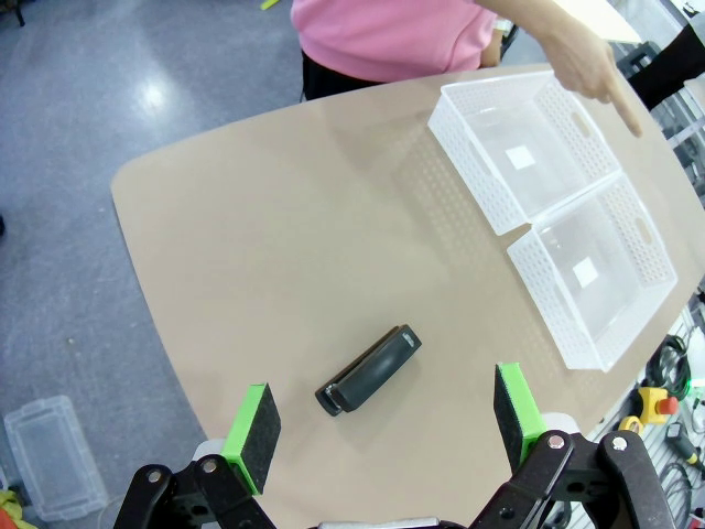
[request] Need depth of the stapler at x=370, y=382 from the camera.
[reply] Roughly 0.373m.
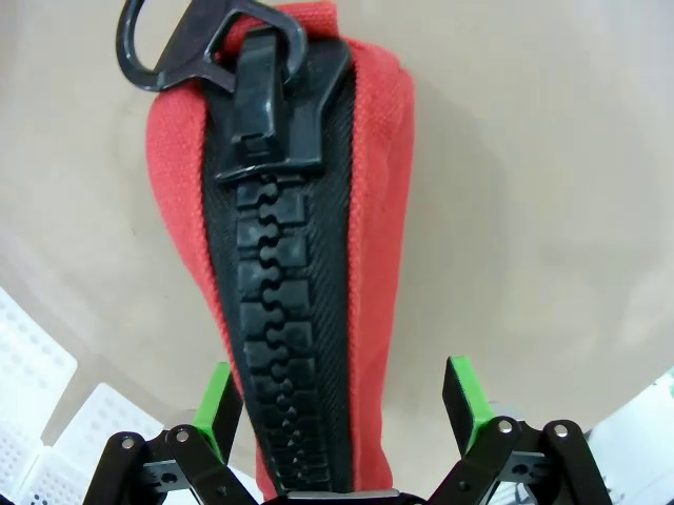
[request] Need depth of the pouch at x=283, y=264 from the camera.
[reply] Roughly 0.070m.
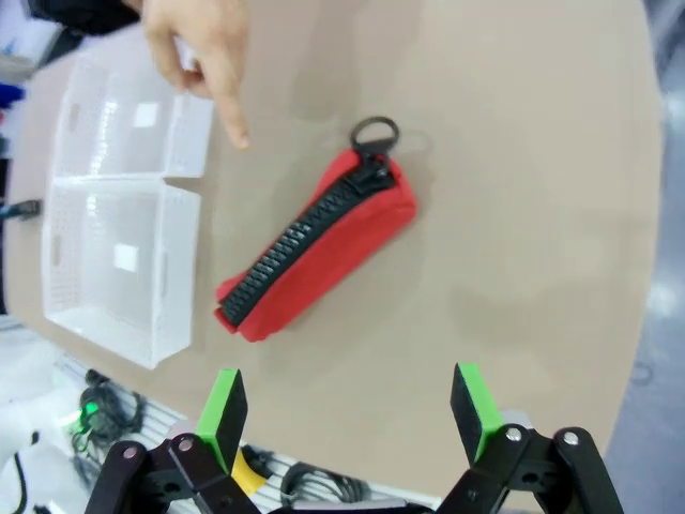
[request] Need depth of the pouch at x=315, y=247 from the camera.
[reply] Roughly 0.306m.
